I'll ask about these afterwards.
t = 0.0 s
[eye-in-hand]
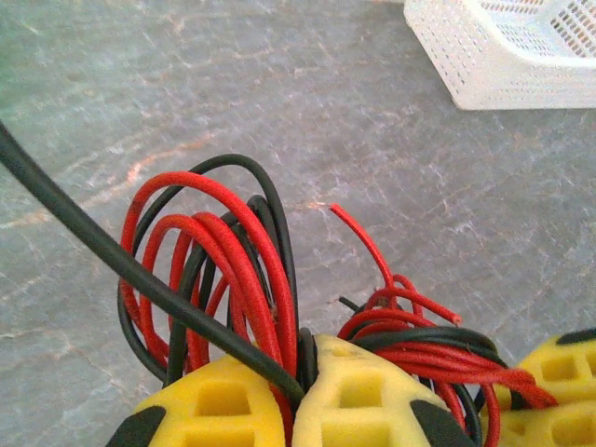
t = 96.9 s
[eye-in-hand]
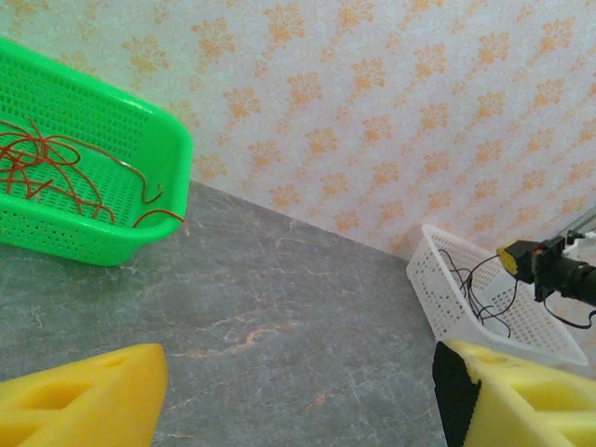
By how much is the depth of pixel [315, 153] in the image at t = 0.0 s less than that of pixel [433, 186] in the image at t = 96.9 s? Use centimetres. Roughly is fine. 34 centimeters.
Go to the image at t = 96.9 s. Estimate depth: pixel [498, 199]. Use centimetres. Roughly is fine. 74 centimeters.
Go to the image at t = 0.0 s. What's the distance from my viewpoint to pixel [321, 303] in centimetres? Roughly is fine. 29 centimeters.
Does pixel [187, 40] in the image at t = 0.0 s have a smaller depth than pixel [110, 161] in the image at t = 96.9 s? Yep.
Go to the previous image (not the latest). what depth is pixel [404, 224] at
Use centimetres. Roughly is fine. 35 centimeters.
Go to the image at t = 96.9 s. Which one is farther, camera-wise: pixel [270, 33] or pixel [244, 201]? Pixel [244, 201].
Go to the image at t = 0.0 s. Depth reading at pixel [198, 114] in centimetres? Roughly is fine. 35 centimeters.
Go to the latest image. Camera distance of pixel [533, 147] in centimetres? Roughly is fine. 66 centimeters.
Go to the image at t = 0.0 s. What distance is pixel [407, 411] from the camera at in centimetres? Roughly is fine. 6 centimeters.
